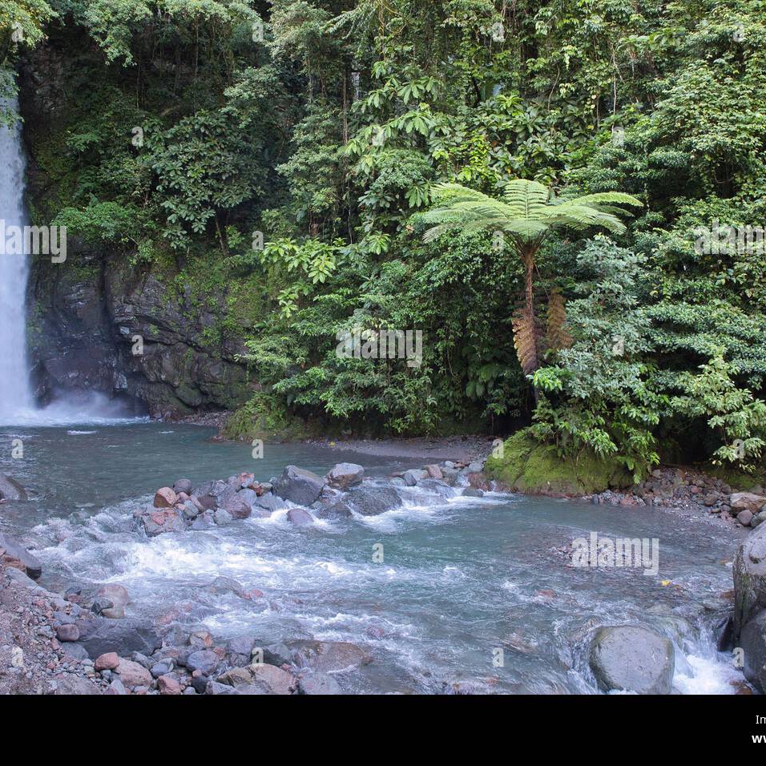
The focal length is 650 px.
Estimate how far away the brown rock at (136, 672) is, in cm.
487.9
